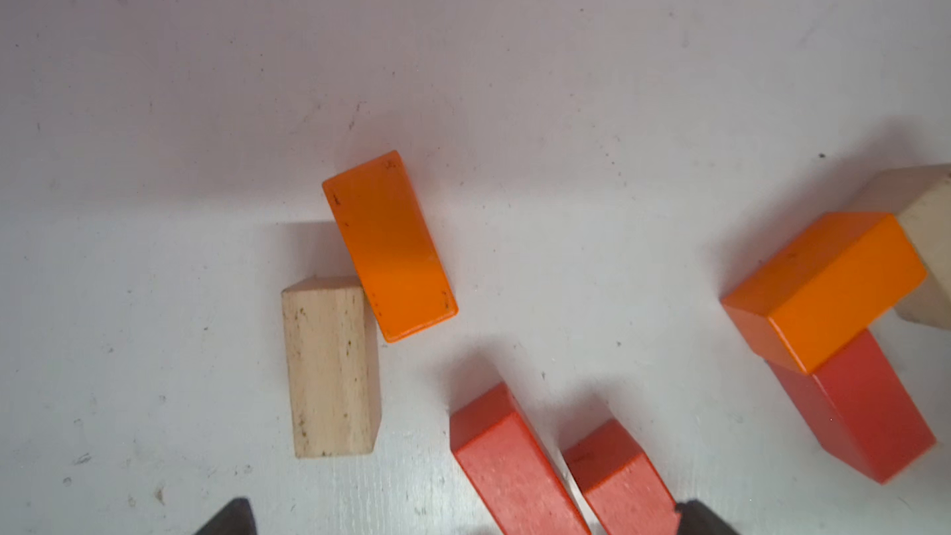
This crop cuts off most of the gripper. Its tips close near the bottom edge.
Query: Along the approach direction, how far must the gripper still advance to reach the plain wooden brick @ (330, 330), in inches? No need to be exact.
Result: 3 in from the fingertips.
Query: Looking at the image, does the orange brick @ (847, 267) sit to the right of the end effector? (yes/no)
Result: Yes
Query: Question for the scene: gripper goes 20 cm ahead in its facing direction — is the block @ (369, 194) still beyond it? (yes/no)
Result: No
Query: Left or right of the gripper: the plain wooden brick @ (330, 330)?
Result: Left, that's it.
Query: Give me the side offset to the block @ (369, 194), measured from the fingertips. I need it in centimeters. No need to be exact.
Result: 3 cm left to line up with the block @ (369, 194).
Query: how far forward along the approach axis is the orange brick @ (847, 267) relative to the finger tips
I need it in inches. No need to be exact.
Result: 3 in forward.
